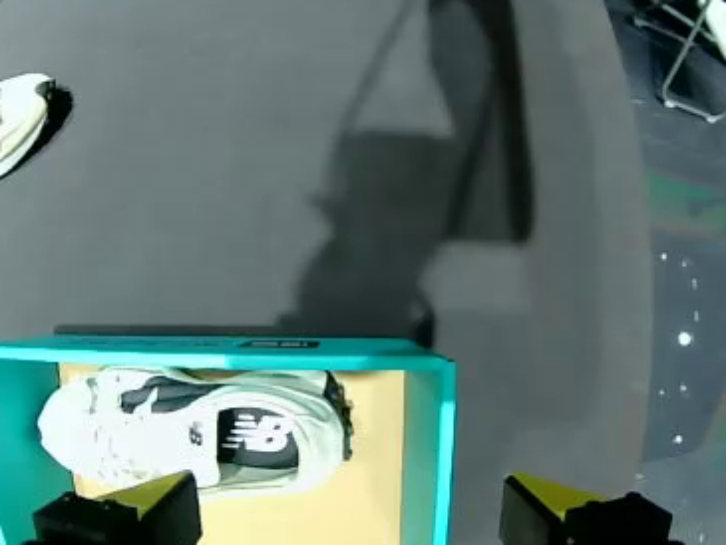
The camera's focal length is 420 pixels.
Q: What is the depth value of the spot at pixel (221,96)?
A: 385 mm
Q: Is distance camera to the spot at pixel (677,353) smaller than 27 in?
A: No
